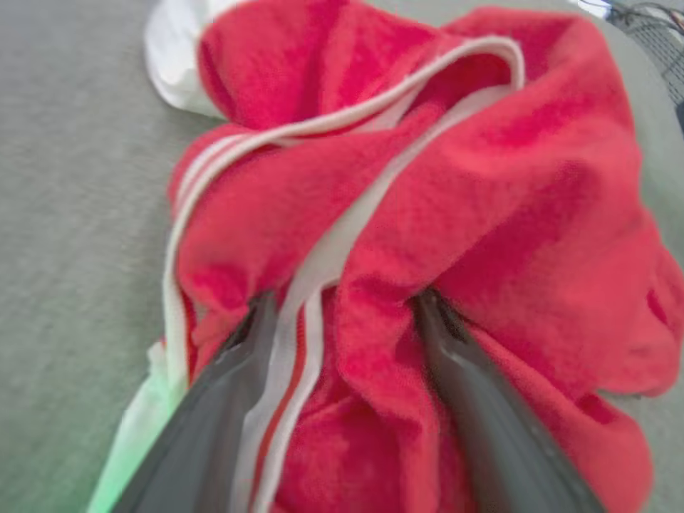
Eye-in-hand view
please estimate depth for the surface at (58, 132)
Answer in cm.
12.8 cm
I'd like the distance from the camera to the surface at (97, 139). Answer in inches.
5.1 in
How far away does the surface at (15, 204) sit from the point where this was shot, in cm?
11.5 cm
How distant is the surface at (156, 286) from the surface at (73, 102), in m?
0.088 m
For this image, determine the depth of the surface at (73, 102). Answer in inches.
5.3 in
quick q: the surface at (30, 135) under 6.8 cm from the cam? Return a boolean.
false
